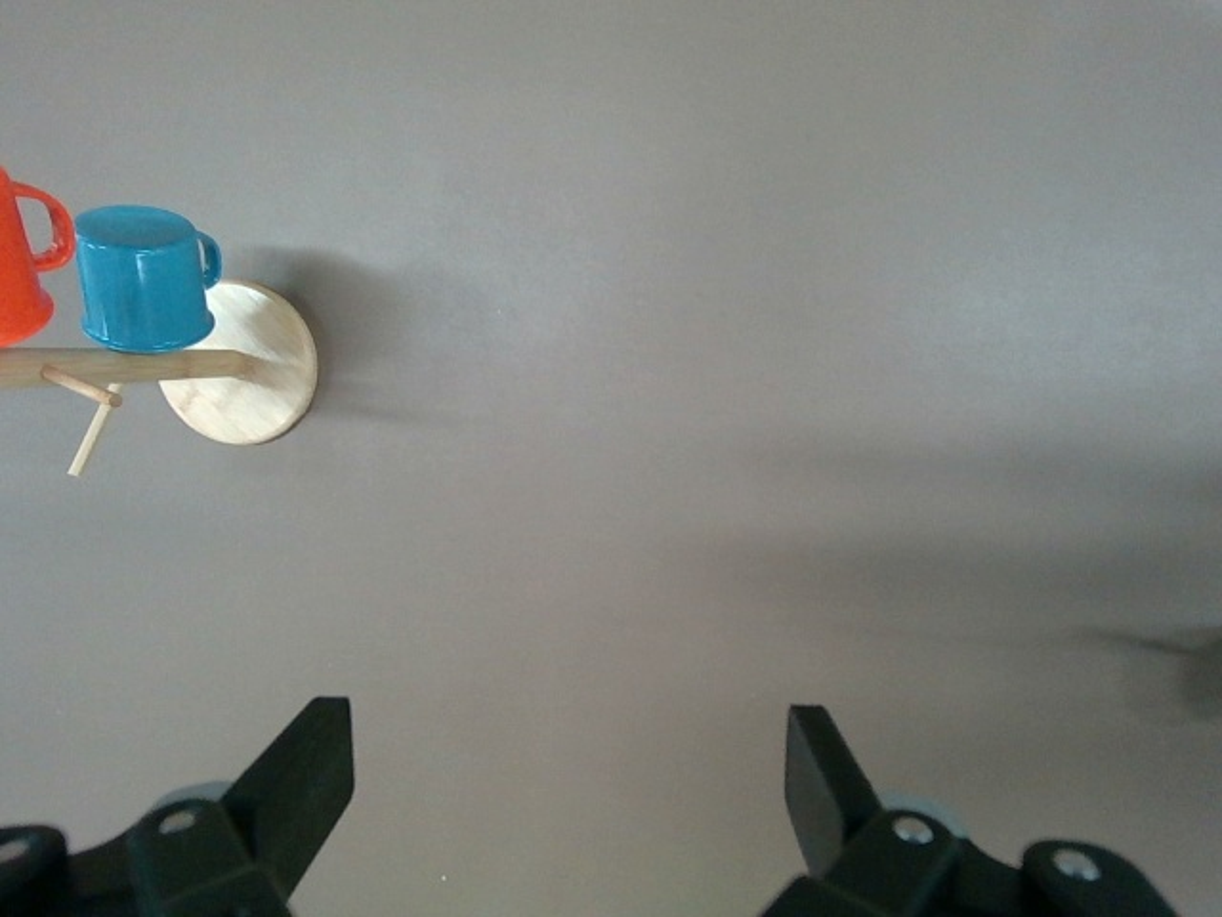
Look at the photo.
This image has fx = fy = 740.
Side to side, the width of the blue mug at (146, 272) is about 3.3 in.
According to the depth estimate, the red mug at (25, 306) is 13.6 in from the camera.
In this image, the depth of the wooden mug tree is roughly 23.0 in.
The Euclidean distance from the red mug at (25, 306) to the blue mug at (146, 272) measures 3.9 in.
